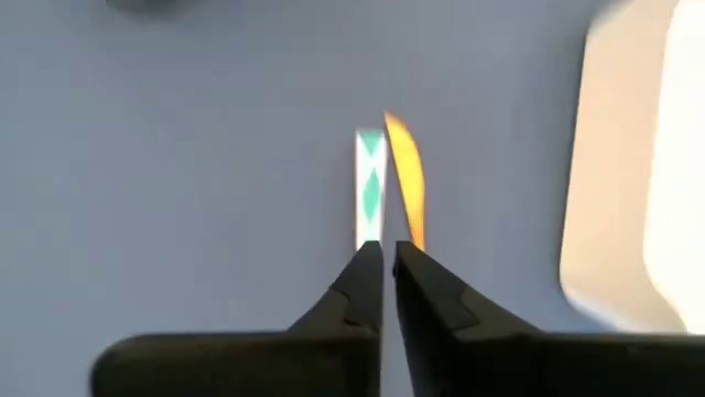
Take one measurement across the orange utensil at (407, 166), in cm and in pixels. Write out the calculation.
True size ≈ 7.1 cm
Edge pixels: (397, 117), (425, 244)
Size in the image = √((425 - 397)² + (244 - 117)²) = 130 px
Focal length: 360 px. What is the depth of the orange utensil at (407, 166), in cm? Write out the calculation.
Distance from the camera = focal length × true size / size in the image = 360 × 7.1 / 130 = 19.7 cm
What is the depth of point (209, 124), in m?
0.185
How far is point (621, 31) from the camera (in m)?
0.172
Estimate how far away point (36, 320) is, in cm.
17.7
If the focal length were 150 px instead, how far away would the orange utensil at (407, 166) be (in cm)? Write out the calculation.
Distance from the camera = focal length × true size / size in the image = 150 × 7.1 / 130 = 8.2 cm
